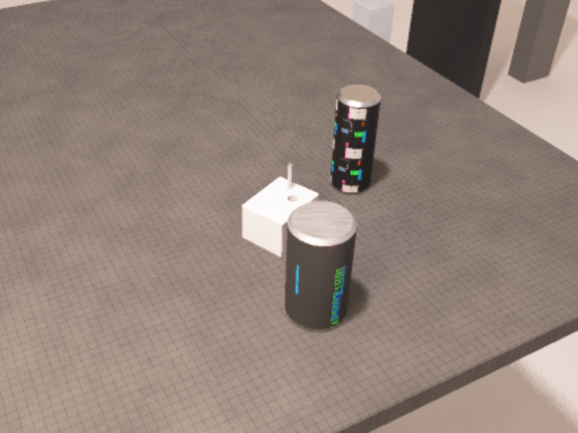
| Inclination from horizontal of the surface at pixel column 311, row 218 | 0 deg |
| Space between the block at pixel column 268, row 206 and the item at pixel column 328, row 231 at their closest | 56 millimetres |
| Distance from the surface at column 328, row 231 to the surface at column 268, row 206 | 162 millimetres |
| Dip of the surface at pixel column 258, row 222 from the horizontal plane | 89 deg |
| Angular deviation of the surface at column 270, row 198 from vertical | 90 deg |
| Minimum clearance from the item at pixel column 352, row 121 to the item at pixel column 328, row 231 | 175 millimetres |
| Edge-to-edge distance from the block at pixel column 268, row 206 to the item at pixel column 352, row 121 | 74 millimetres |
